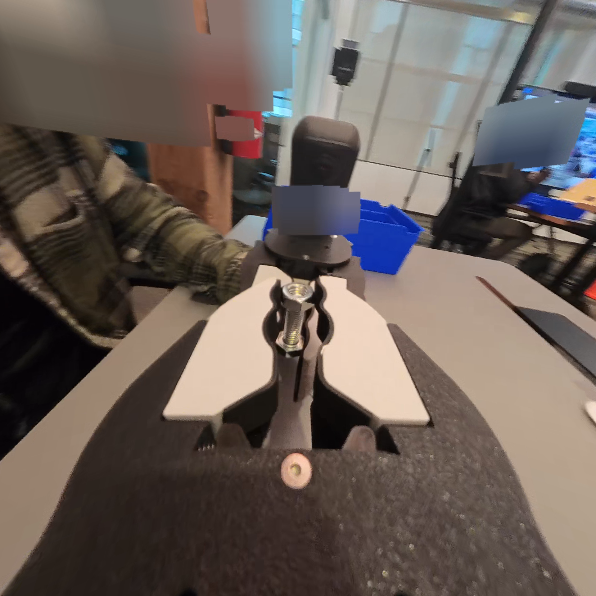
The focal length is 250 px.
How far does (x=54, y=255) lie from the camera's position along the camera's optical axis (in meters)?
0.256

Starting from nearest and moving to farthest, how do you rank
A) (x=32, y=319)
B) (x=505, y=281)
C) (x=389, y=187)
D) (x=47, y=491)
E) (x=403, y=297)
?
(x=47, y=491) < (x=32, y=319) < (x=403, y=297) < (x=505, y=281) < (x=389, y=187)

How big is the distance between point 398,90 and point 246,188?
3406mm

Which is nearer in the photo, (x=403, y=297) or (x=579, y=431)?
(x=579, y=431)

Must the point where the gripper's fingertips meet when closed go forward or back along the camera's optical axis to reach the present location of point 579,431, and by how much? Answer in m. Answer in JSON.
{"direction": "forward", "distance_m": 0.119}

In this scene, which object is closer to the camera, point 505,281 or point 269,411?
point 269,411

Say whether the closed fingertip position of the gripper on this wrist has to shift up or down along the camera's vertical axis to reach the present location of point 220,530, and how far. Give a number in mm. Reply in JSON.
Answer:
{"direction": "down", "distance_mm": 48}

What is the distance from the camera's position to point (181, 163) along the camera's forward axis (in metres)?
0.670

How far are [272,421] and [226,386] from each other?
0.173 metres

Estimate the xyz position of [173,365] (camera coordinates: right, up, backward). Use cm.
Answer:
(-3.8, -2.0, -7.5)

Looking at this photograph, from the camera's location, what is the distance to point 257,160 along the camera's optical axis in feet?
9.765

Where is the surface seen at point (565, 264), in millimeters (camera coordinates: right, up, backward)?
(2156, 274, -2018)

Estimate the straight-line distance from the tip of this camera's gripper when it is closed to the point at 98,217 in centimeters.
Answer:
32.1

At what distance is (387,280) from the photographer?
49.8 cm

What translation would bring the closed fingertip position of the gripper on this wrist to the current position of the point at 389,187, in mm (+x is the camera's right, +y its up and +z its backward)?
(1682, 2022, -4472)

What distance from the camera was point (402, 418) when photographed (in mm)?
63

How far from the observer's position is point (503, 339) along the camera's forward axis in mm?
388

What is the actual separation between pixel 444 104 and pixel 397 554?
558.5cm

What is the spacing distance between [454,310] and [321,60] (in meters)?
4.740

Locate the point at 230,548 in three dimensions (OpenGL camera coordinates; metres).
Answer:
(-0.011, -0.040, -0.040)

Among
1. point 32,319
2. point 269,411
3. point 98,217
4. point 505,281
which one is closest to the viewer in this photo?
point 269,411

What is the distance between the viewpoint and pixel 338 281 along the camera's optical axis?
187 mm

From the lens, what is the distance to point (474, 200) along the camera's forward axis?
2.053 m

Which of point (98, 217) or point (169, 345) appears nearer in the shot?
point (169, 345)

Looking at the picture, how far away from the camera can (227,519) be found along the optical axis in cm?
4.3

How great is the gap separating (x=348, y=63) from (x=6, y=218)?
11.671 feet
